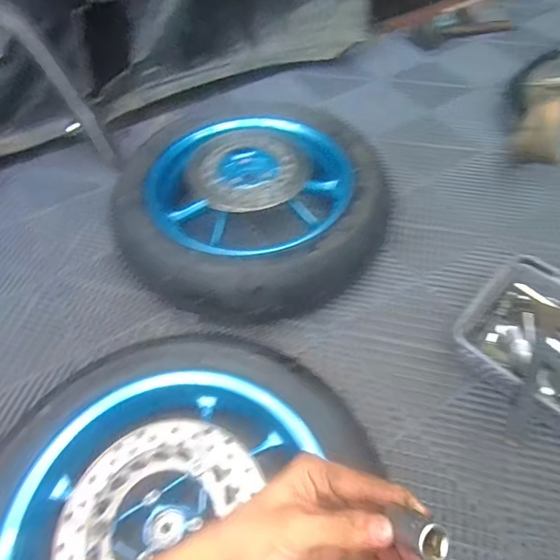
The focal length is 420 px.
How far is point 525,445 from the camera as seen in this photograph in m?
0.614

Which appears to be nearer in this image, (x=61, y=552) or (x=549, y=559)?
(x=61, y=552)

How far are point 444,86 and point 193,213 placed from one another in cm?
83.3

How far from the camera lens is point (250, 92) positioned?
1.208 meters

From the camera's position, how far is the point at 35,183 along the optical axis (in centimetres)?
98.7

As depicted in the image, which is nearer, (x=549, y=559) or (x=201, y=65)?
(x=549, y=559)

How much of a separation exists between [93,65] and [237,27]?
15.08 inches

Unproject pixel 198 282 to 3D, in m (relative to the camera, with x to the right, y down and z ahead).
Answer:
(-0.127, 0.004, 0.653)

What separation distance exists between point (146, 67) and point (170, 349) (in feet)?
2.570

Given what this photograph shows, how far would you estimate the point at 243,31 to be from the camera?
1.121 metres

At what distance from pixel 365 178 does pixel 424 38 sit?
0.786m

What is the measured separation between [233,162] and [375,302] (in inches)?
14.60

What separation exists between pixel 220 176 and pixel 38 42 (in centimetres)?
50.7

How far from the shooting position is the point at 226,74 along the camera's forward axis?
1173 mm

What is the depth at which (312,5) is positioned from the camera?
112.4cm

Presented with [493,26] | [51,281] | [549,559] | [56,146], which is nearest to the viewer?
[549,559]

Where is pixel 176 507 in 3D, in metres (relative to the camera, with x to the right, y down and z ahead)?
(-0.116, 0.255, 0.472)

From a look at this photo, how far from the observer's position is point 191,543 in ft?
0.956

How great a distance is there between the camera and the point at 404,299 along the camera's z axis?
772 mm

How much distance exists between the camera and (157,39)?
3.341 ft

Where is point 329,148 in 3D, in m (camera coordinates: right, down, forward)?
(0.096, -0.256, 0.818)

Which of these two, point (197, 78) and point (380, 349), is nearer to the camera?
point (380, 349)

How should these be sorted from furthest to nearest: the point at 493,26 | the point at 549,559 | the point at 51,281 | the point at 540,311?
1. the point at 493,26
2. the point at 51,281
3. the point at 540,311
4. the point at 549,559
